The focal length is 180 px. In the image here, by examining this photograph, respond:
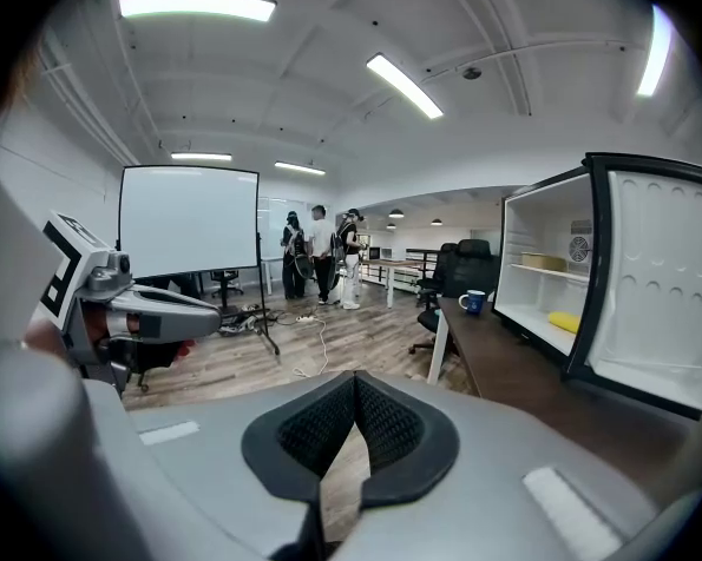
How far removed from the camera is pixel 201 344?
1598 mm

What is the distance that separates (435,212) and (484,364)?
5.249 metres

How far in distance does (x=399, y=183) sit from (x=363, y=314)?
293.7cm

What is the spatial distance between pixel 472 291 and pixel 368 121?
13.253ft

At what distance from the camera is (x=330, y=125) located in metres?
3.141

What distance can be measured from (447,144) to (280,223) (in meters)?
4.412

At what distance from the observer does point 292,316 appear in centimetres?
257.1

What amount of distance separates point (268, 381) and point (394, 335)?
1446 millimetres

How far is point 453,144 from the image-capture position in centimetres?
249.2

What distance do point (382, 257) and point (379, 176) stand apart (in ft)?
7.070

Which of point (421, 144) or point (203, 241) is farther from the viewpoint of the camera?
point (421, 144)

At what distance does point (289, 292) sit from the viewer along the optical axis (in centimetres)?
340.6

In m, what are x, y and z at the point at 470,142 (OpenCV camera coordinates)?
(2.061, -2.426, 2.266)

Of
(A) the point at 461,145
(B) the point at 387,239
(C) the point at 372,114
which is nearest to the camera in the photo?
(A) the point at 461,145

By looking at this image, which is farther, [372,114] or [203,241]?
[372,114]

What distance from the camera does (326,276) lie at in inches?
119.82

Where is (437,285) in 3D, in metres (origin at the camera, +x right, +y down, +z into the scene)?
(1.456, 0.092, 2.828)

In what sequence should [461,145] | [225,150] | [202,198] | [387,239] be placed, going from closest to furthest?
[202,198] < [461,145] < [225,150] < [387,239]

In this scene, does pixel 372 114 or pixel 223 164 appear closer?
pixel 372 114

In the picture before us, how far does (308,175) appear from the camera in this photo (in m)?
4.652

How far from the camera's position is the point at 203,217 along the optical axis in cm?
123.9

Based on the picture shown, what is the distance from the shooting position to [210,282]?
3636 mm

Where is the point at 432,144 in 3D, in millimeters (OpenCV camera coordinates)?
(1570, -2664, 2775)
